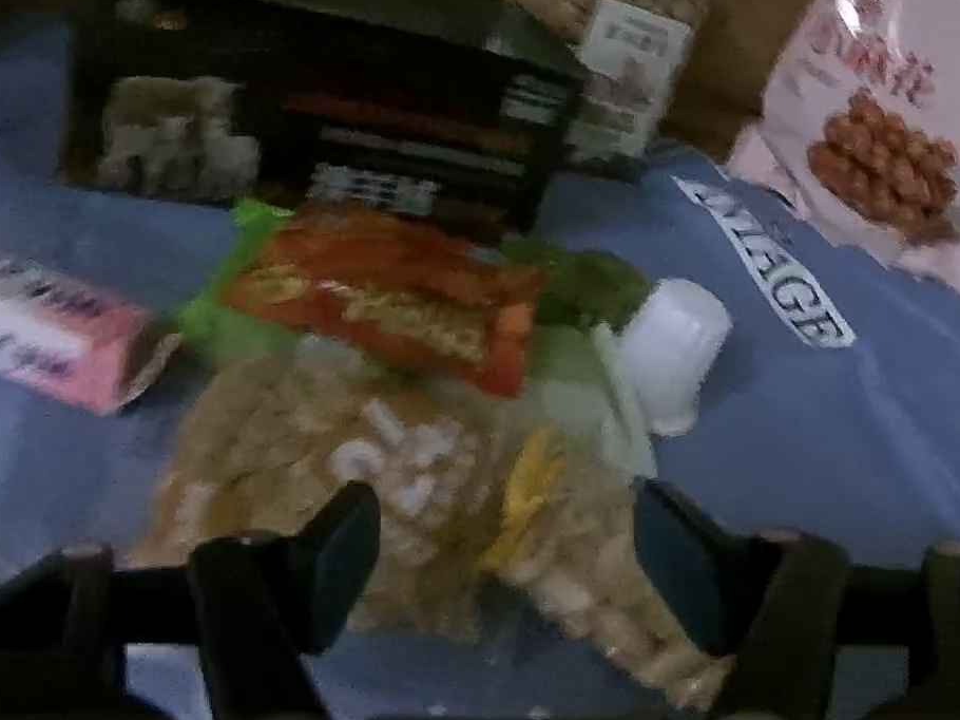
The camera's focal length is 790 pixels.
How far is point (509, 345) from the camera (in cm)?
22.6
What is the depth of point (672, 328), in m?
0.26
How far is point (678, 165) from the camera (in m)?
0.50
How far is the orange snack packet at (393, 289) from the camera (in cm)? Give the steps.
True span ≈ 8.3 cm
Opposite edges: (266, 244), (529, 337)
Span in pixels = √((529 - 266)² + (337 - 244)²) = 279 px
Depth = focal length · true span / span in pixels = 790 · 8.3 / 279 = 23.5 cm
